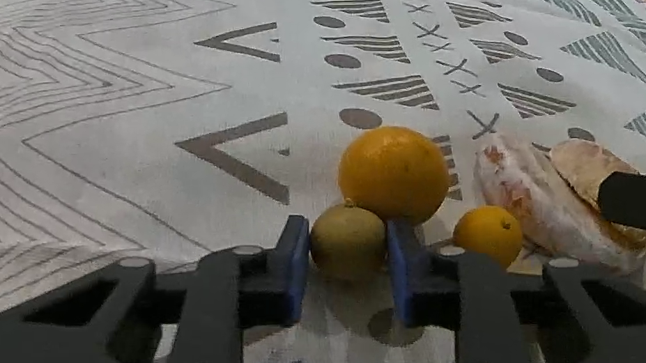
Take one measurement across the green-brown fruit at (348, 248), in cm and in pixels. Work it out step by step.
Actual size ≈ 2.3 cm
Edges: (348, 204), (348, 282)
Size in the image = 282 − 204 = 78 px
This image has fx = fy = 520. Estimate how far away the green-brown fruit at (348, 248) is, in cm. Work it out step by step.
Distance = focal length × actual size ÷ size in the image = 520 × 2.3 ÷ 78 = 15.3 cm
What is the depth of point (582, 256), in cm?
18.1
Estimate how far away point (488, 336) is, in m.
0.072
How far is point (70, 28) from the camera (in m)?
0.247
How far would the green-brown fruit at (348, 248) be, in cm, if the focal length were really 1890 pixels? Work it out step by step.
Distance = focal length × actual size ÷ size in the image = 1890 × 2.3 ÷ 78 = 55.7 cm
